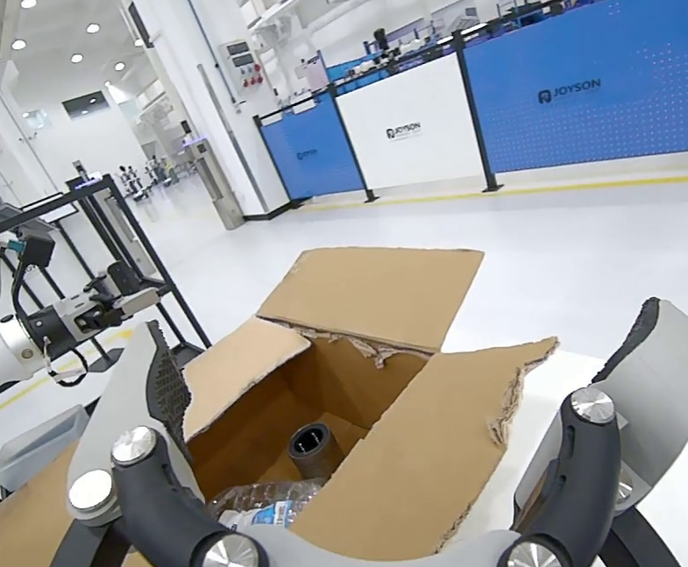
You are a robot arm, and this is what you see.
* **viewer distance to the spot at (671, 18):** 1.96m
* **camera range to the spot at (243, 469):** 0.56m
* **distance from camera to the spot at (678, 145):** 2.25m
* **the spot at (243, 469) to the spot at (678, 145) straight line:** 2.95m
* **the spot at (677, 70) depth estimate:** 2.07m
